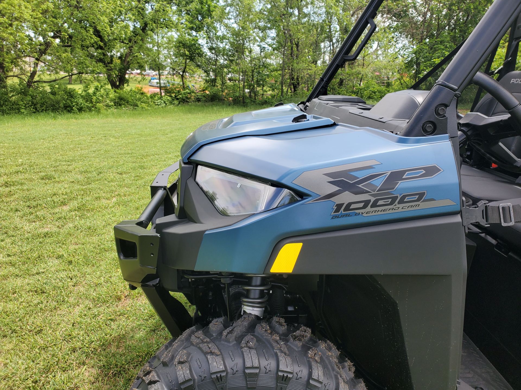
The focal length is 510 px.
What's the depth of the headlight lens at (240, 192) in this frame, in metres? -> 1.6
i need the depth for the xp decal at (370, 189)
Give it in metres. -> 1.5
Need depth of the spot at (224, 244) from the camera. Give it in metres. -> 1.6
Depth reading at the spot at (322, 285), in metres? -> 2.1
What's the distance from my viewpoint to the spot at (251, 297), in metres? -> 1.8
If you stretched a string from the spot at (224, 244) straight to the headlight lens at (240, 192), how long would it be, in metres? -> 0.2
